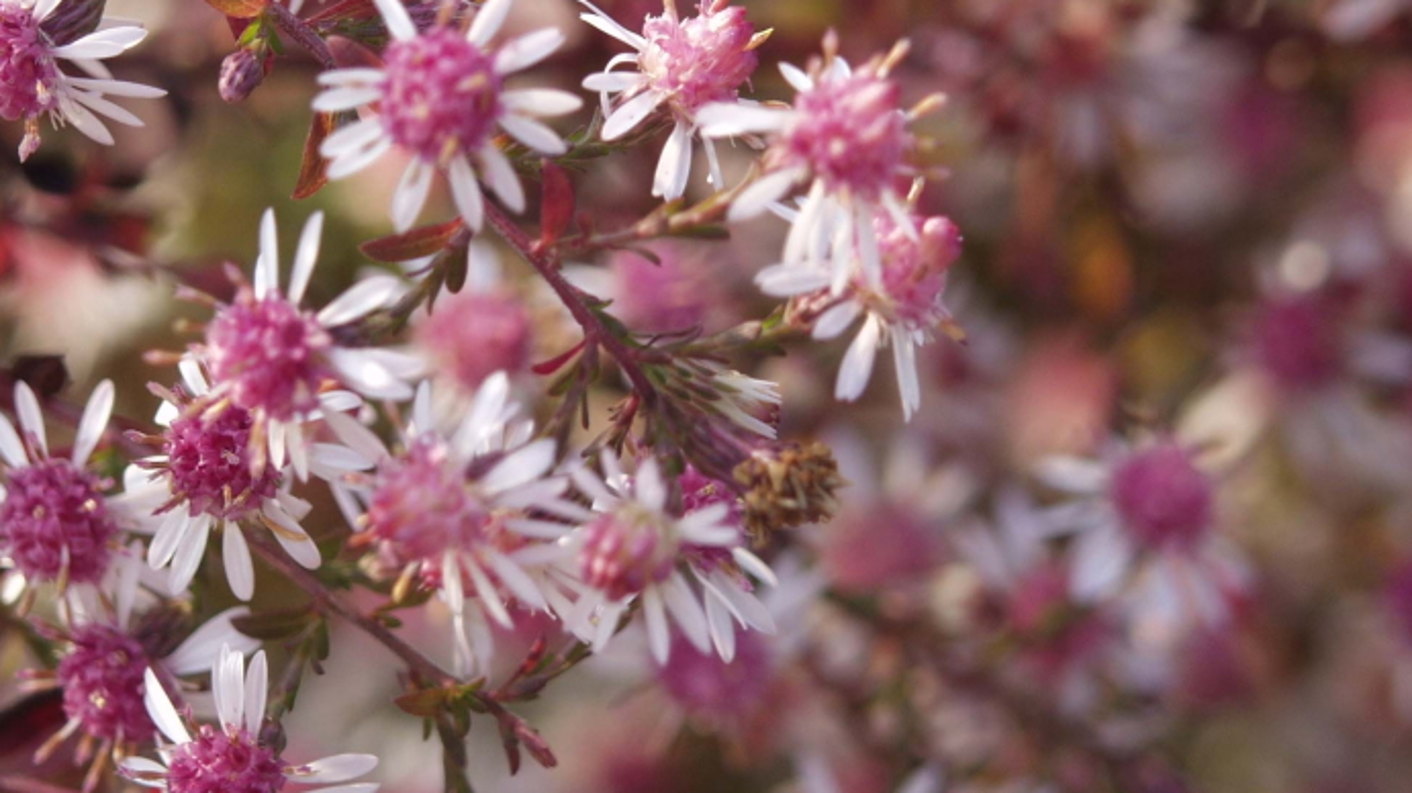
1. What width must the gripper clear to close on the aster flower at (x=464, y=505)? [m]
0.012 meters
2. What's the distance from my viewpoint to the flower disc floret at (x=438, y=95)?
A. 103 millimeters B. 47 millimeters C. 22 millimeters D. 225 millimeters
A
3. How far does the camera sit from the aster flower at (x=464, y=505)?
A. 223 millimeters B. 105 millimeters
B
